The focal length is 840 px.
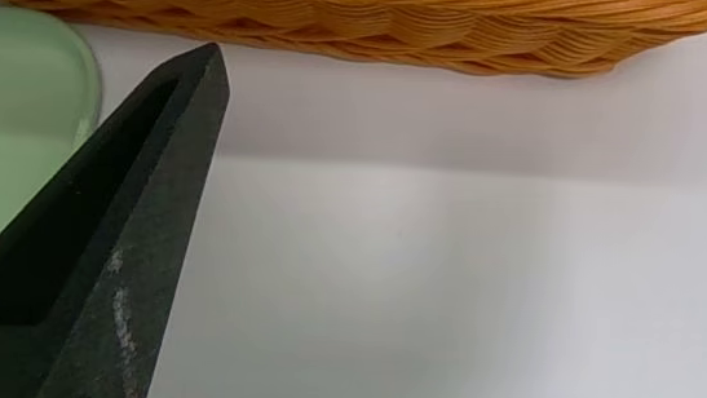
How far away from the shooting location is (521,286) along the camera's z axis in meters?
0.275

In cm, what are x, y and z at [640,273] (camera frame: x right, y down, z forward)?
(9.7, 2.5, 27.7)

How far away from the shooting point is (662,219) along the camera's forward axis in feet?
0.938

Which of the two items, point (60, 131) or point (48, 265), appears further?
point (60, 131)

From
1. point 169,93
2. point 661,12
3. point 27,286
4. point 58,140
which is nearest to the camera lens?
point 27,286

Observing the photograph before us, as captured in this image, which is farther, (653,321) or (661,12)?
(653,321)

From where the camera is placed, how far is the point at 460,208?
0.288 metres

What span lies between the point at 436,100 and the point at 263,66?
0.065 meters

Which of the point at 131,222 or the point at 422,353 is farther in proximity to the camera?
the point at 422,353

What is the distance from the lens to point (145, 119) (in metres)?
0.107

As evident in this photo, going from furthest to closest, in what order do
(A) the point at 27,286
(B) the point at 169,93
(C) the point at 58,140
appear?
(C) the point at 58,140 > (B) the point at 169,93 > (A) the point at 27,286

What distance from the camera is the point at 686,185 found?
292mm

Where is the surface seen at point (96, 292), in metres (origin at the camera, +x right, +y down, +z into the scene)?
(-0.024, 0.008, 0.084)

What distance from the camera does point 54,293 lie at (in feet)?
0.300

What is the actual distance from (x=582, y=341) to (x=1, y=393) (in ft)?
0.721

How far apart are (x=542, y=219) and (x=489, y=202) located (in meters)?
0.019

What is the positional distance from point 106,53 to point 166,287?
0.228m

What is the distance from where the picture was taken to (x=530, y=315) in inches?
10.64

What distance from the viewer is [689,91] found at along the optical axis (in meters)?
0.309

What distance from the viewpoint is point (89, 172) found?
9.7 centimetres

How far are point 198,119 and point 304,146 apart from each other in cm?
18.6

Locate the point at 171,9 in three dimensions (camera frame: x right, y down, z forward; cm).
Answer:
(-6.1, -6.4, 29.0)

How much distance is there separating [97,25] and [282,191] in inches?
3.78
